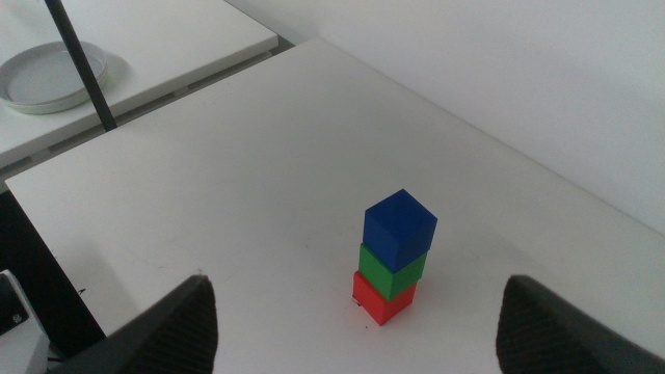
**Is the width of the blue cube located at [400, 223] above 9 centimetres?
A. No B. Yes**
A

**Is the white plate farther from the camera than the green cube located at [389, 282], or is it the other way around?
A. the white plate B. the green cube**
A

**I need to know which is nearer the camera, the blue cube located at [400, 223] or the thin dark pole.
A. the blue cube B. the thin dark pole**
A

